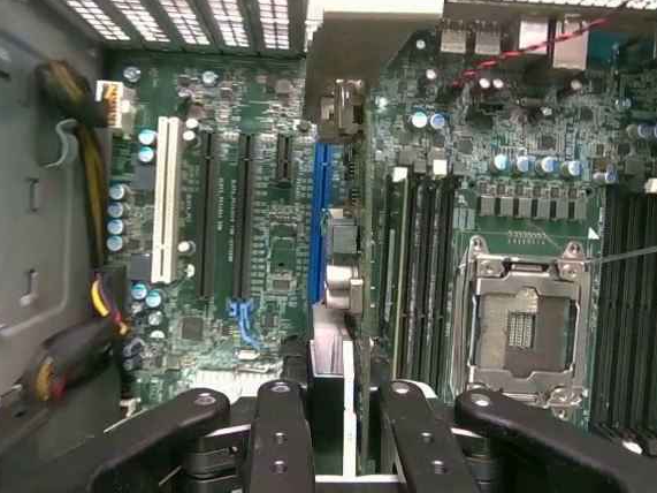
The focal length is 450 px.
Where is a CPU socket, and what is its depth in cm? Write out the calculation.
Location: (521, 308)
Opposite edges: (452, 324), (587, 332)
Span in the image = √((587 - 452)² + (332 - 324)²) = 135 px
Actual span ≈ 7.7 cm
Depth = focal length × actual span / span in the image = 450 × 7.7 / 135 = 25.7 cm
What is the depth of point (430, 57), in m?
0.244
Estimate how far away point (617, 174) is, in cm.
25.1
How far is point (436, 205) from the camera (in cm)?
24.6
